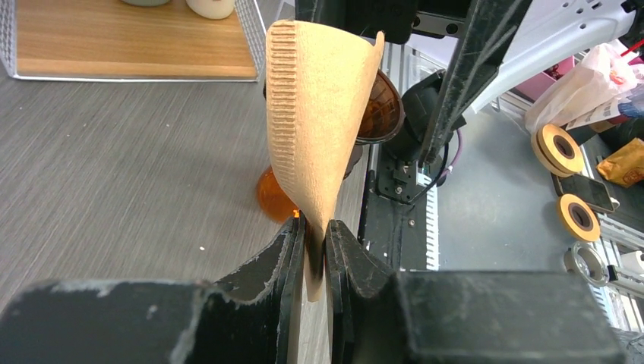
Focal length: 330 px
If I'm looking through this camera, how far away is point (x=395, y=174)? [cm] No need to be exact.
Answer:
Point (x=395, y=174) has a depth from the camera of 53 centimeters.
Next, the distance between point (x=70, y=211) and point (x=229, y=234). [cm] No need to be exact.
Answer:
As the crow flies, point (x=70, y=211) to point (x=229, y=234) is 17 centimeters.
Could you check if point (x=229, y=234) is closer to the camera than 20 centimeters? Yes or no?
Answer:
No.
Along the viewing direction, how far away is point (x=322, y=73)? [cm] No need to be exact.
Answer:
Measured from the camera, point (x=322, y=73) is 11 centimeters away.
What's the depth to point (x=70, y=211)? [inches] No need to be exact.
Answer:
The distance between the lens and point (x=70, y=211) is 14 inches.
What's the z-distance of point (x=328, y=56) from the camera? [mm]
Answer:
Point (x=328, y=56) has a depth from the camera of 107 millimeters.
